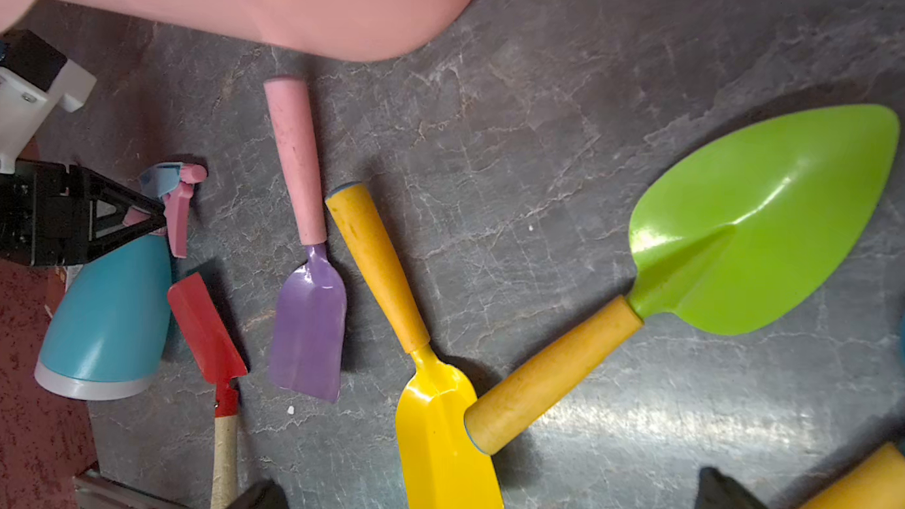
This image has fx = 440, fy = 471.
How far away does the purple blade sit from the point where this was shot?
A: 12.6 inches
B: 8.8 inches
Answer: A
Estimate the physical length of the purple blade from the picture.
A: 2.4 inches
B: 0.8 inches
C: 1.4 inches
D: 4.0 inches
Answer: D
